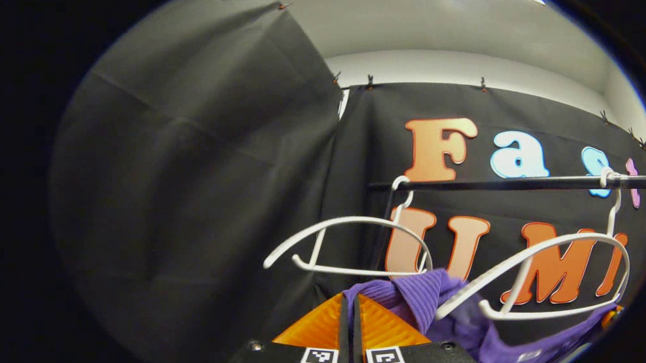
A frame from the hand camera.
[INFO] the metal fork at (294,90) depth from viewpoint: Not in the image
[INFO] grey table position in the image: Not in the image
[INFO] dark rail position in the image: (516,183)
